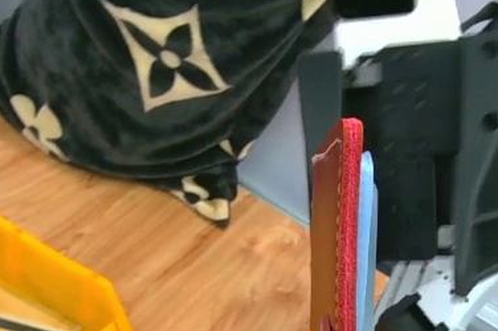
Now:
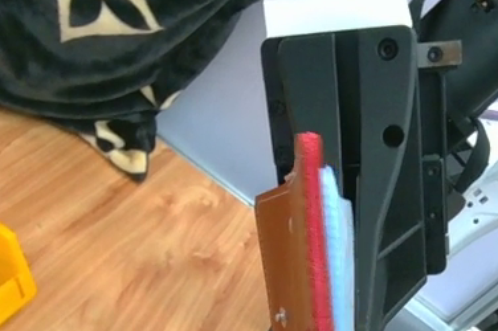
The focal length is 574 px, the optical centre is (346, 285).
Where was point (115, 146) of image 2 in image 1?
[201, 197]
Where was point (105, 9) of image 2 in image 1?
[178, 78]
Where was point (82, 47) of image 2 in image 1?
[163, 113]
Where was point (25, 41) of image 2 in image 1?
[116, 116]
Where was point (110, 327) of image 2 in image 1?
out of view
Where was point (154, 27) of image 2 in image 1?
[222, 86]
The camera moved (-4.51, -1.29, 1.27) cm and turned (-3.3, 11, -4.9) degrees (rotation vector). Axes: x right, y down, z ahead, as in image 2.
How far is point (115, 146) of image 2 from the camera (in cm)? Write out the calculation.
Same point in image 1: (201, 197)
Lens distortion: small
With the camera's turn undone = (201, 197) rotated by (3.3, -11, 4.9) degrees = (84, 137)
Parallax in x = 84 - 115 = -31 px
Pixels from centre = 84 - 346 = -262 px
Depth = (focal length · move right - pixels from centre · move ahead) / parallax = (574 · (-4.51) - (-262) · 1.27) / (-31) = (-2588.74 - (-332.74)) / (-31) = -2256 / (-31) = 72.8 cm
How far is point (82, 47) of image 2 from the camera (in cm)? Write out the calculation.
Same point in image 1: (163, 113)
Lens distortion: small
With the camera's turn undone = (163, 113) rotated by (3.3, -11, 4.9) degrees = (46, 38)
Parallax in x = 46 - 82 = -36 px
Pixels from centre = 46 - 346 = -300 px
Depth = (focal length · move right - pixels from centre · move ahead) / parallax = (574 · (-4.51) - (-300) · 1.27) / (-36) = (-2588.74 - (-381)) / (-36) = -2207.74 / (-36) = 61.3 cm
